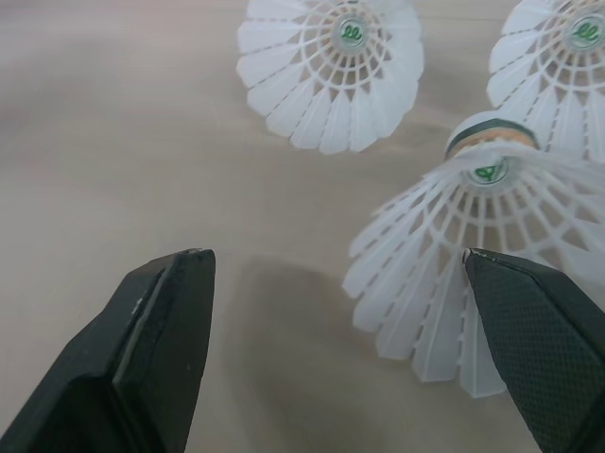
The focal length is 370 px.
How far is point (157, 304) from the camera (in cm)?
6.5
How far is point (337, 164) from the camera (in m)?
0.143
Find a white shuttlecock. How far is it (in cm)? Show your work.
Location: (331, 68)
Endpoints: (241, 76), (419, 76)
Size in the image = 419 - 241 = 178 px
Real size ~ 7.1 cm
Distance = focal length * real size / size in the image = 370 * 7.1 / 178 = 14.8 cm
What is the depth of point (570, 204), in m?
0.107
